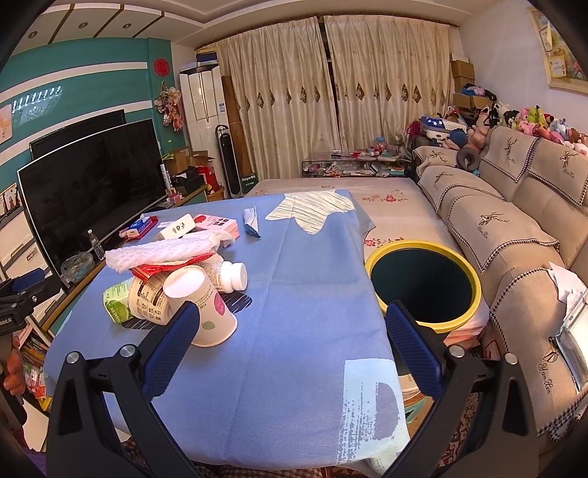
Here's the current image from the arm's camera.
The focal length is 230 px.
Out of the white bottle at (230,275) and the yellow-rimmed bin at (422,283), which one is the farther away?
The yellow-rimmed bin is further away.
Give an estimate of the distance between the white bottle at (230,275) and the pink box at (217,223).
Roughly 18.1cm.
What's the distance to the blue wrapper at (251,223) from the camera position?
About 46.9cm from the camera.
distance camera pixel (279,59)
Its depth is about 221.1cm.
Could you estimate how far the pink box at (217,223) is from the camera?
Roughly 45.1cm.
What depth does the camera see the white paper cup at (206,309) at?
Somewhere near 23.1cm.
